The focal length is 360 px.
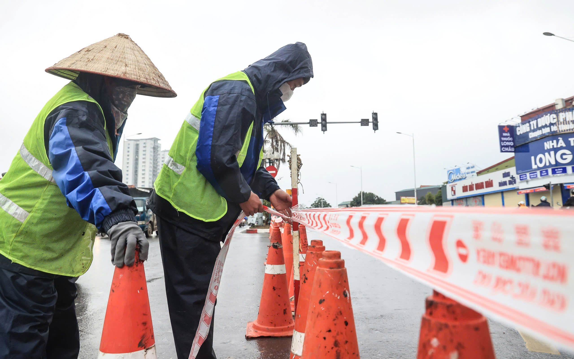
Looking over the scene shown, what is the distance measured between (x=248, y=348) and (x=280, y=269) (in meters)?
0.86

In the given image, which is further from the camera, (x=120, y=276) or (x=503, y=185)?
(x=503, y=185)

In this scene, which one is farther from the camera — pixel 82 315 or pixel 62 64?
pixel 82 315

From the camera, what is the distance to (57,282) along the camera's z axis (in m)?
2.17

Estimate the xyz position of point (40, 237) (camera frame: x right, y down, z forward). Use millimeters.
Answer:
(-1303, 308, 1912)

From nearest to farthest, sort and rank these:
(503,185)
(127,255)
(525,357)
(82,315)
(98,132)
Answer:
(127,255)
(98,132)
(525,357)
(82,315)
(503,185)

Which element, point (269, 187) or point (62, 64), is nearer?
point (62, 64)

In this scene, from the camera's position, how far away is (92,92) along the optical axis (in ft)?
7.18

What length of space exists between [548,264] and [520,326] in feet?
0.41

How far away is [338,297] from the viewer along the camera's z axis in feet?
4.98

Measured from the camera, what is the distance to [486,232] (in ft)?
2.60

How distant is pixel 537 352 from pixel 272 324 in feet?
7.90

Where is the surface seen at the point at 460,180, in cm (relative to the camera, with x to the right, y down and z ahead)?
(2201, 7, 4591)

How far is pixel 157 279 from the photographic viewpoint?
697cm

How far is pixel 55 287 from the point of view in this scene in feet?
7.07

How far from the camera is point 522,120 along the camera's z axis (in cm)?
3956

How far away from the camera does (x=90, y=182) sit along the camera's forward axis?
5.65 feet

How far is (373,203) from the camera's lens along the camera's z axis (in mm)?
72625

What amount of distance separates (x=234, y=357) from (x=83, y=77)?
2.49m

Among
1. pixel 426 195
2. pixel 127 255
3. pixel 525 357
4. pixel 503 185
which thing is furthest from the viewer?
pixel 426 195

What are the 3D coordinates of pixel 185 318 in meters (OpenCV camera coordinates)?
(-0.62, 0.85, 2.21)

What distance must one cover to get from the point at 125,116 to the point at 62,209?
2.70 feet

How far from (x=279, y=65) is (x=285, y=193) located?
1.09 meters
